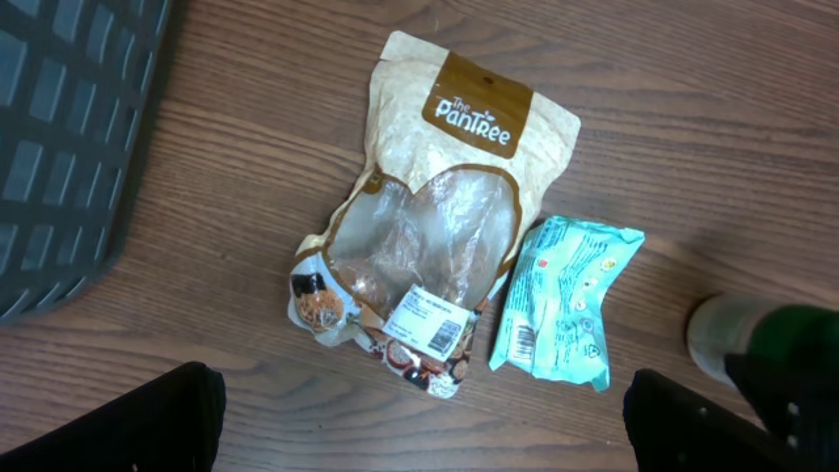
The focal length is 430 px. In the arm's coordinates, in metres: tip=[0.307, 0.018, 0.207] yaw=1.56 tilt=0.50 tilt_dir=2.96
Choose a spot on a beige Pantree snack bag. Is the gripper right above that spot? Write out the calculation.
Beige Pantree snack bag: pixel (397, 275)
Going straight down, the gripper lands at: (392, 299)
Error right in the picture ≈ 0.004 m
Error up in the picture ≈ 0.016 m
Picture right, in the arm's axes = (cos(yaw), sin(yaw)) = (cos(1.56), sin(1.56)) = (0.011, 1.000)
Picture up, in the arm's axes = (-sin(yaw), cos(yaw)) = (-1.000, 0.011)
Move = error right * picture right + error up * picture up = 0.004 * (0.011, 1.000) + 0.016 * (-1.000, 0.011) = (-0.016, 0.004) m
Target = tip + move = (0.307, 0.018) + (-0.016, 0.004) = (0.291, 0.022) m
Distance to move = sqrt((-0.016)^2 + 0.004^2) = 0.016 m
Lined up (within 0.02 m)? 0.016 < 0.02, so yes
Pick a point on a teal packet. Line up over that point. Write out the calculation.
Teal packet: pixel (574, 256)
Going straight down, the gripper lands at: (392, 299)
Error right in the picture ≈ 0.122 m
Error up in the picture ≈ 0.029 m
Picture right, in the arm's axes = (cos(yaw), sin(yaw)) = (cos(1.56), sin(1.56)) = (0.011, 1.000)
Picture up, in the arm's axes = (-sin(yaw), cos(yaw)) = (-1.000, 0.011)
Move = error right * picture right + error up * picture up = 0.122 * (0.011, 1.000) + 0.029 * (-1.000, 0.011) = (-0.028, 0.122) m
Target = tip + move = (0.307, 0.018) + (-0.028, 0.122) = (0.279, 0.140) m
Distance to move = sqrt((-0.028)^2 + 0.122^2) = 0.125 m
Lined up before the move (within 0.02 m)? 0.125 >= 0.02, so no
